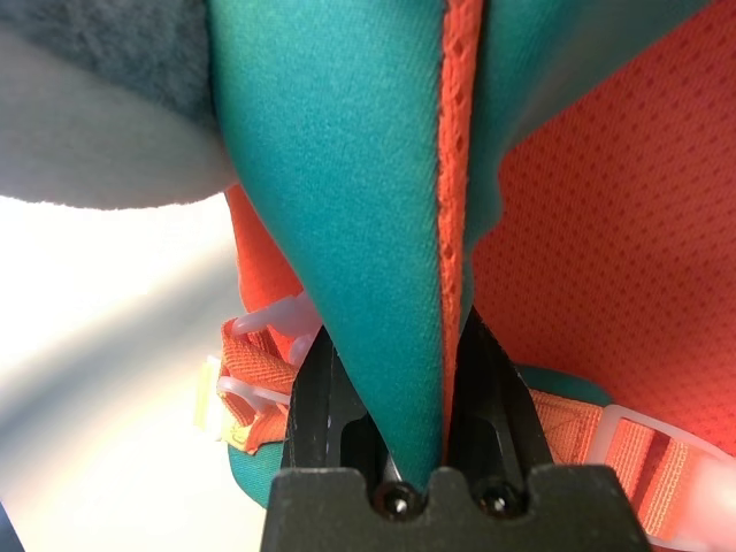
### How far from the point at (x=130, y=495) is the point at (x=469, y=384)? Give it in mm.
218 millimeters

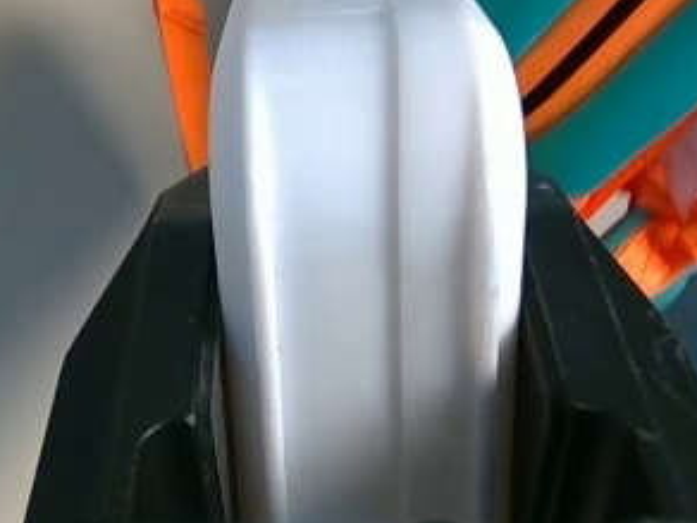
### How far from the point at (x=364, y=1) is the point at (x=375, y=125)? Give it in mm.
13 millimeters

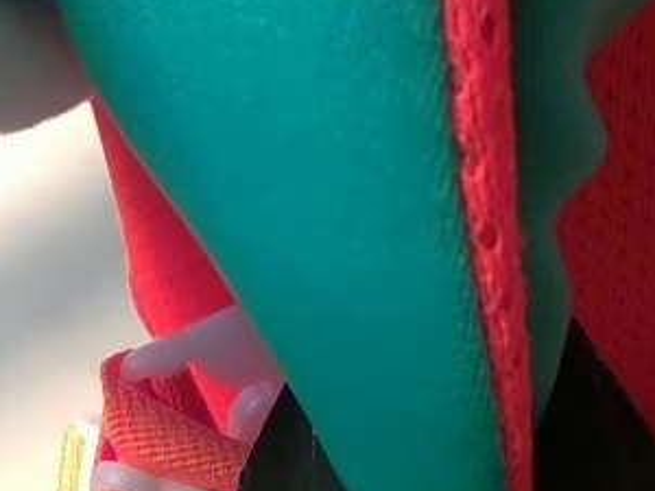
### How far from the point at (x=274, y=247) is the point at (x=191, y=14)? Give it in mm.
18 millimeters

